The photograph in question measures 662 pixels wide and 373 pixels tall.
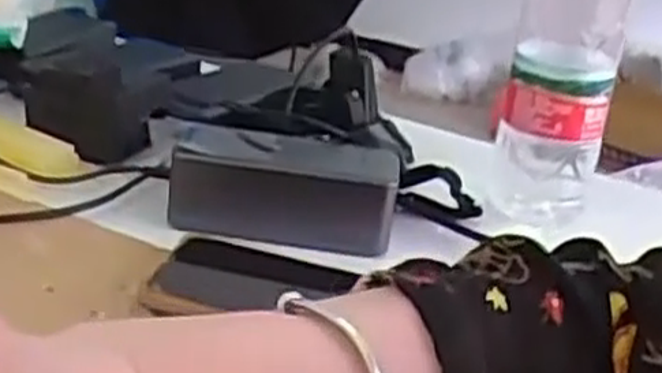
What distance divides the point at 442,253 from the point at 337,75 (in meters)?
0.171

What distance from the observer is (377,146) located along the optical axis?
0.609 m

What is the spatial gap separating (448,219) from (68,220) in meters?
0.234

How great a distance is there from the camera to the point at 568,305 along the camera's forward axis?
0.955ft

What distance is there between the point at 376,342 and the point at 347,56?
0.456 metres

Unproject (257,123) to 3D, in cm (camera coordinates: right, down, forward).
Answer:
(-4.6, -3.9, 61.1)

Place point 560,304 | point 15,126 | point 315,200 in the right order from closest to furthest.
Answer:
1. point 560,304
2. point 315,200
3. point 15,126

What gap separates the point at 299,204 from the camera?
562 millimetres

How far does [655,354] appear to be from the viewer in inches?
11.09

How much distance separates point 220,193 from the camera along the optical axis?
0.560 metres

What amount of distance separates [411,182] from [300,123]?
0.082 m

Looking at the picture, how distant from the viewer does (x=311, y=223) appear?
0.566 meters

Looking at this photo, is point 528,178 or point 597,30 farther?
point 528,178

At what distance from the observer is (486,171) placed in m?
0.669

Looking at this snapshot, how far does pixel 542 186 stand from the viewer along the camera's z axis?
0.637m

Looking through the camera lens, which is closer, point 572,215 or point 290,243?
point 290,243

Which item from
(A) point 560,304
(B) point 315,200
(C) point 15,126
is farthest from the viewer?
(C) point 15,126

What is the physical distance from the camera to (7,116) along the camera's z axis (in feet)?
2.170

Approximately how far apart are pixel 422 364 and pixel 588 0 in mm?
419

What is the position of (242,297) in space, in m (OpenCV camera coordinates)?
(-0.053, 0.066, 0.582)

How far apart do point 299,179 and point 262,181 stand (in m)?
0.021

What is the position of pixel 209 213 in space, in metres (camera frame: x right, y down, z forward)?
(-0.070, 0.016, 0.564)
